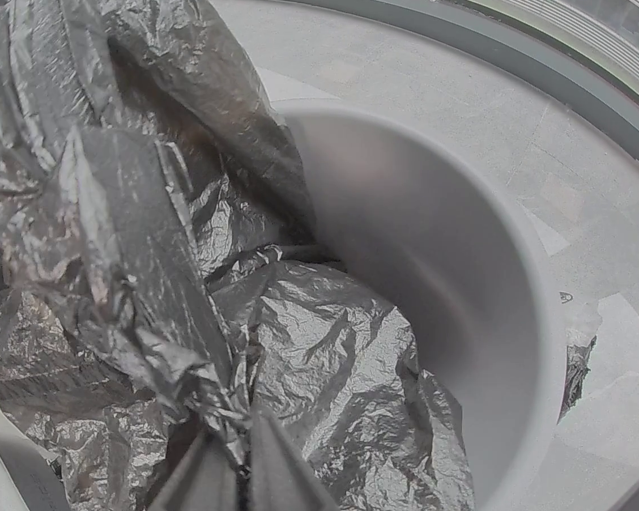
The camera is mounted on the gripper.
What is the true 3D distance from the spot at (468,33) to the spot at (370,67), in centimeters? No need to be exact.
17 cm.

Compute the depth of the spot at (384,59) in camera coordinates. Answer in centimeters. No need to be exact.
44 cm.

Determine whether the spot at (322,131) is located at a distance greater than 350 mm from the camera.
No.

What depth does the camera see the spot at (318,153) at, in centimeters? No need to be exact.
16 cm.

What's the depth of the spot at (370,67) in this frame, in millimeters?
441 mm.

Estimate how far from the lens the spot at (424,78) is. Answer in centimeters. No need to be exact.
42 cm.

